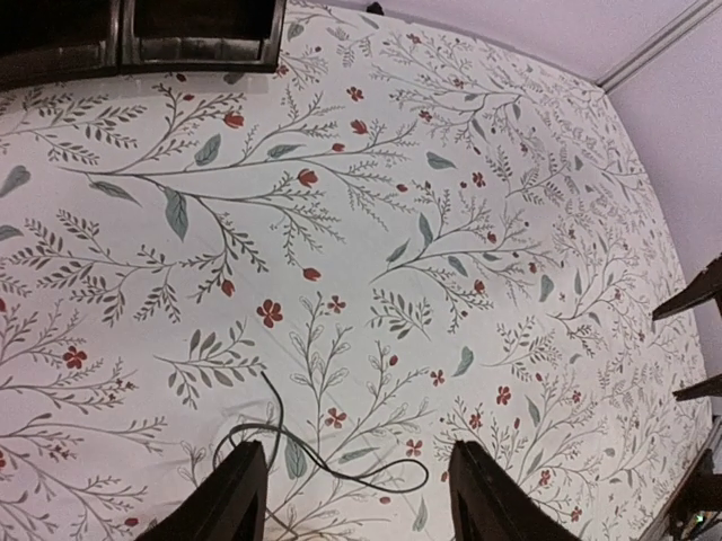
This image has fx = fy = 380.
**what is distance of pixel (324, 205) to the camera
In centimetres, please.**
Pixel (324, 205) sits about 27.8 cm away.

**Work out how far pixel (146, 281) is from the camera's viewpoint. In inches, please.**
I'd estimate 8.4 in.

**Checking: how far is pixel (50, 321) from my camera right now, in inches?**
7.1 in.

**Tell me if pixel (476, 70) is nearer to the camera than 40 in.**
yes

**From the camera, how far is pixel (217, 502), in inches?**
Around 2.5 in.

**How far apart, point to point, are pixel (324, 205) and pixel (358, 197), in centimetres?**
Close to 2.9 cm.

